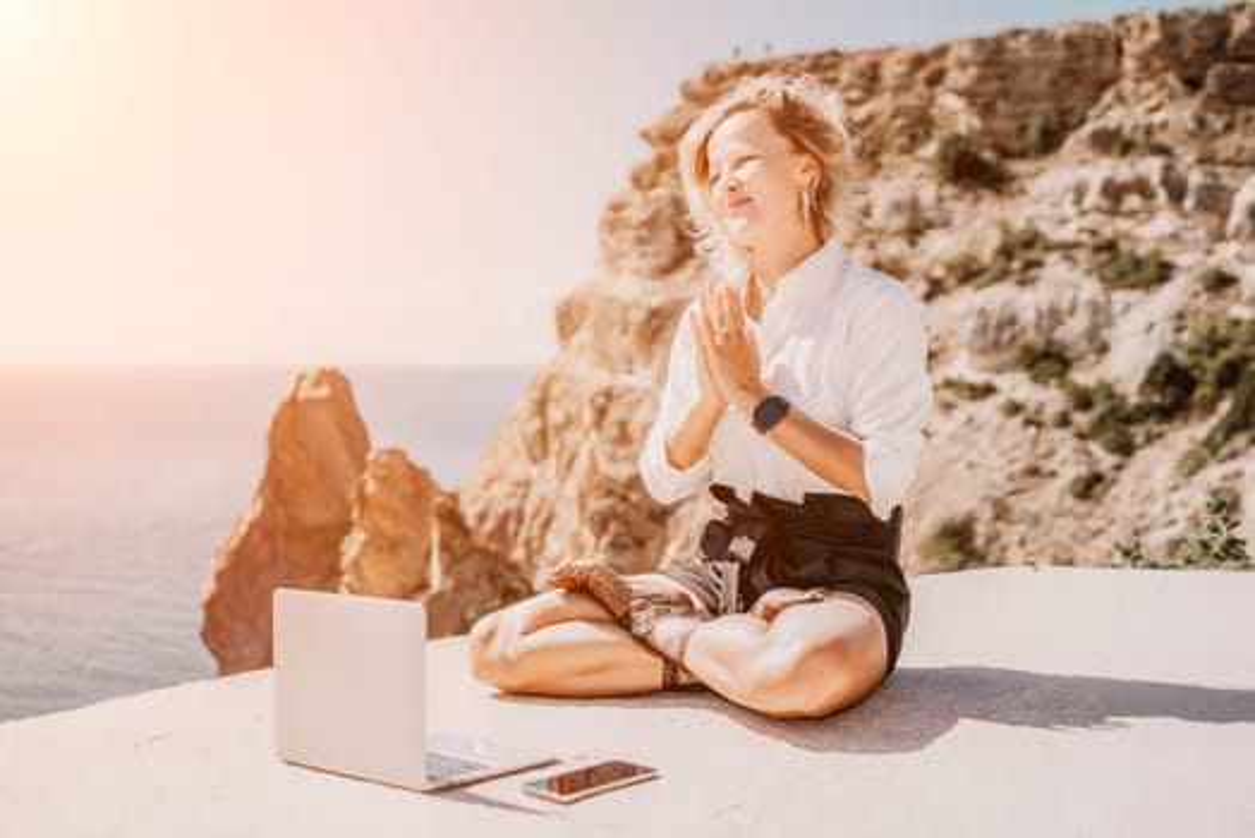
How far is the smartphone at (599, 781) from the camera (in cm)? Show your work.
Edges: (531, 796), (644, 764)
Physical size across the line of sight ≈ 25.9 cm
Apparent size = √((644 − 531)² + (796 − 764)²) = 117 px
Focal length ≈ 1500 px
Distance = focal length × physical size / apparent size = 1500 × 25.9 / 117 = 332.1 cm
